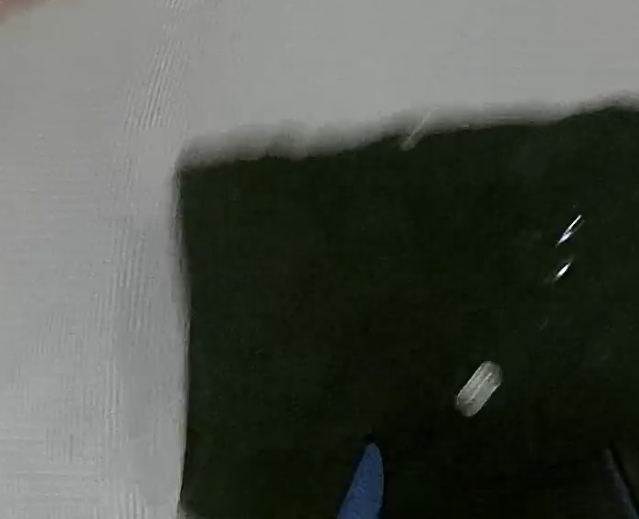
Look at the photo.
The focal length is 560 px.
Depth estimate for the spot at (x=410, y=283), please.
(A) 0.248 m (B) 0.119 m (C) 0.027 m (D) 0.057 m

(A)

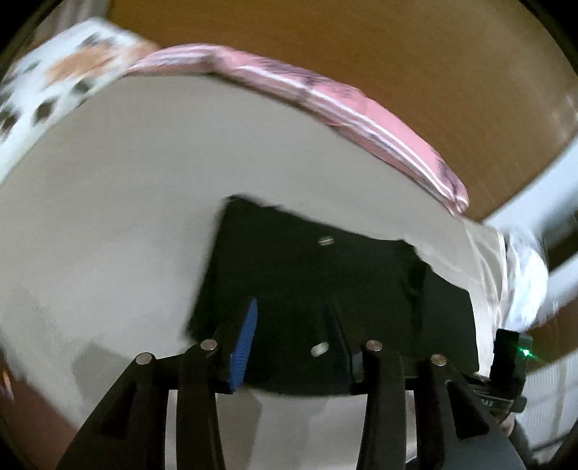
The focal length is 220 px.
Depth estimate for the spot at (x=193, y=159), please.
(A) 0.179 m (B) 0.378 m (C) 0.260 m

(C)

